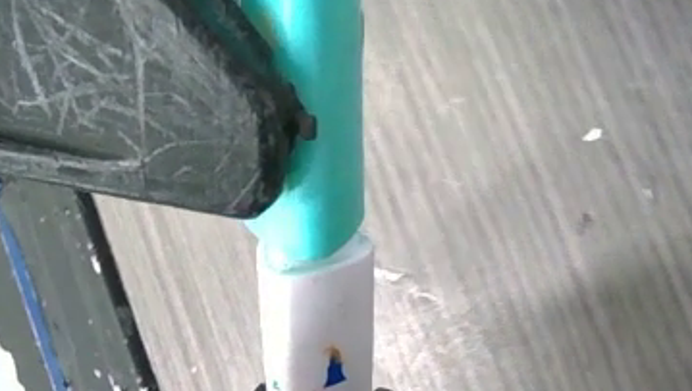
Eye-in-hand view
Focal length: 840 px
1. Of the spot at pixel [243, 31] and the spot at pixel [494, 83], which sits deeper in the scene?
The spot at pixel [494, 83]
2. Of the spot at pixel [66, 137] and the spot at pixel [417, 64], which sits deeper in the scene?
The spot at pixel [417, 64]
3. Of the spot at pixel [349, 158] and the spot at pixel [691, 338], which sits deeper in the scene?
The spot at pixel [691, 338]
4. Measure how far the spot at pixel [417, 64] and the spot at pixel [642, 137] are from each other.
About 49 mm
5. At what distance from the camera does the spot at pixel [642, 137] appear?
About 134 mm
